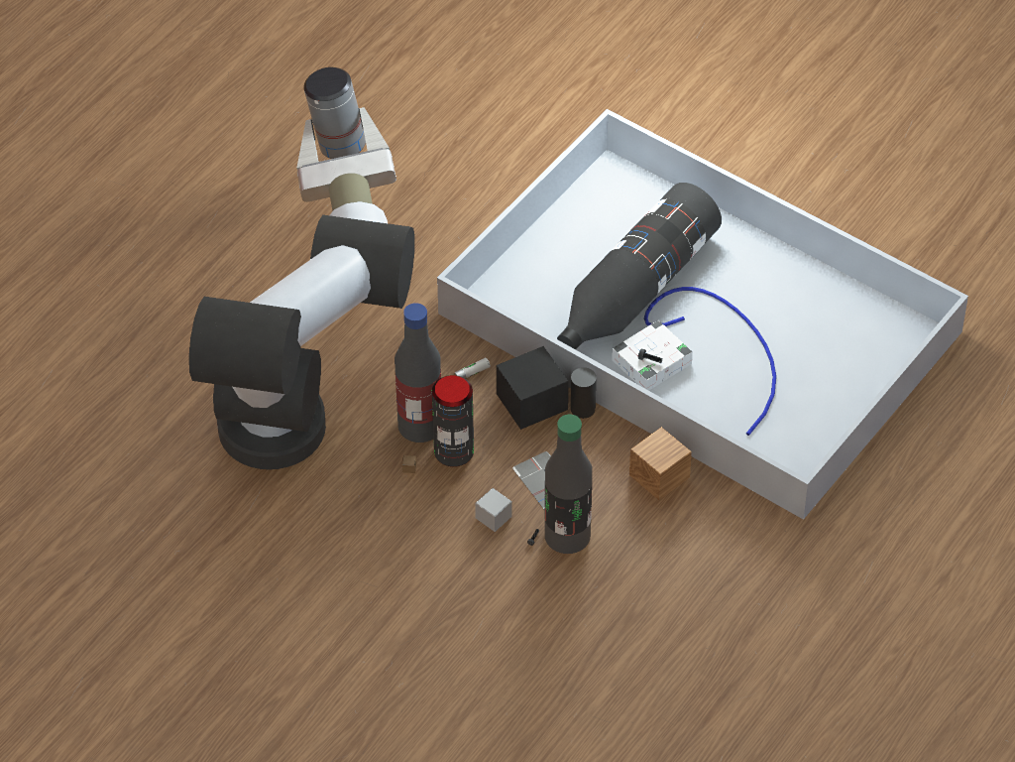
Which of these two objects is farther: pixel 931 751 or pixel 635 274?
pixel 635 274

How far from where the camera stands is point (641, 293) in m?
4.078

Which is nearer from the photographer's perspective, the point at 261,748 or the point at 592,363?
the point at 261,748

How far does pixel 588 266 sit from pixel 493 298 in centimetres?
14.5

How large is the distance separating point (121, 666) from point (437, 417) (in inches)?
20.44

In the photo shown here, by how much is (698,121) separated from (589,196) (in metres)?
0.223

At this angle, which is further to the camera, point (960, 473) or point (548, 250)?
point (548, 250)

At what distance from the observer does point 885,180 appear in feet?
14.112

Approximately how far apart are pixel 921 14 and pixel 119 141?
3.992 ft

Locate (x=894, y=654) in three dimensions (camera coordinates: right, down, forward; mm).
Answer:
(488, 344, 3777)

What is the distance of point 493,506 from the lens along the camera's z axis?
3.887 meters

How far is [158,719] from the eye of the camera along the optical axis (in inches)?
146.44

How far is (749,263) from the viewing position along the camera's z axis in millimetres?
4196

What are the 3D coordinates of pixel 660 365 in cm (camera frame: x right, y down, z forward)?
(20.7, -2.1, 404.3)

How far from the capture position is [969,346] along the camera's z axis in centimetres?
410.1

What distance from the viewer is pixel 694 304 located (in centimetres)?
414.8

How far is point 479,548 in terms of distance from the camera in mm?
3886
